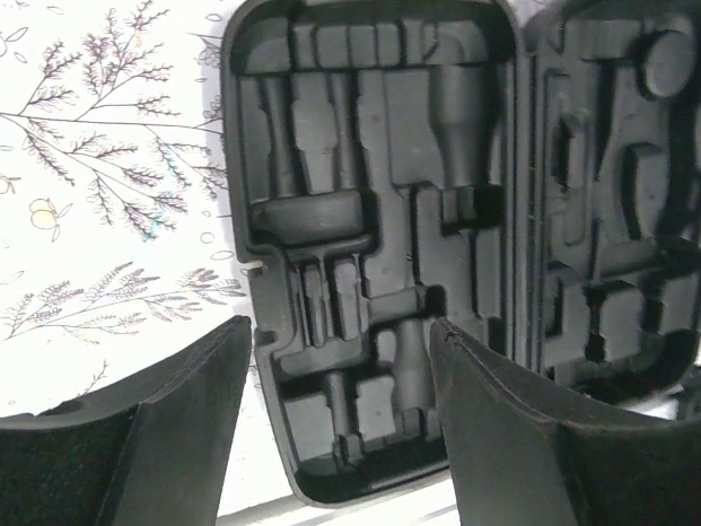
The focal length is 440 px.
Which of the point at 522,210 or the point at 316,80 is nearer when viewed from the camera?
the point at 316,80

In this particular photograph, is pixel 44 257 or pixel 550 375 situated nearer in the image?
pixel 44 257

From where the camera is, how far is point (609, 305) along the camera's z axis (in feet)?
0.896

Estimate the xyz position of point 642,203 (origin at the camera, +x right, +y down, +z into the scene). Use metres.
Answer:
(0.182, -0.037, 0.272)

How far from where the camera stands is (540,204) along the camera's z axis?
0.767 feet

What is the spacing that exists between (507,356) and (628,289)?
96mm

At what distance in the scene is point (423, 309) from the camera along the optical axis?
0.813 feet

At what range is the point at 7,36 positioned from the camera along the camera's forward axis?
17.3 cm

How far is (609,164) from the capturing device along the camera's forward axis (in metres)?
0.266

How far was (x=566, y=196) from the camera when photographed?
25.2 cm

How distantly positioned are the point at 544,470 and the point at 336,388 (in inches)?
6.92

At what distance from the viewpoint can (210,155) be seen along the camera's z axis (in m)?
0.206

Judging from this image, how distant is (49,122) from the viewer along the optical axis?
18.3 centimetres

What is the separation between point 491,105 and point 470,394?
0.558ft

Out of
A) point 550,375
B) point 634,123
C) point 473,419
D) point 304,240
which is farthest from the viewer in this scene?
point 550,375

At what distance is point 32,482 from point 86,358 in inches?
7.15

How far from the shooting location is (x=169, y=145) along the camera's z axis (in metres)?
0.199

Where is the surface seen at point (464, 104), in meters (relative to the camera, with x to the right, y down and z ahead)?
(0.058, -0.080, 0.223)

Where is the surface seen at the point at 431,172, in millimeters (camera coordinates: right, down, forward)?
(41, -46, 223)

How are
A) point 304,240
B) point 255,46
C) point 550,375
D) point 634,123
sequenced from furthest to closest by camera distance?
point 550,375 > point 634,123 > point 304,240 > point 255,46

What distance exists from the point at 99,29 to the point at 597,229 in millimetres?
287

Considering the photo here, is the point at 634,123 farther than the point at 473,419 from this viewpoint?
Yes

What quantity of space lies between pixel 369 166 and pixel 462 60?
7.7cm
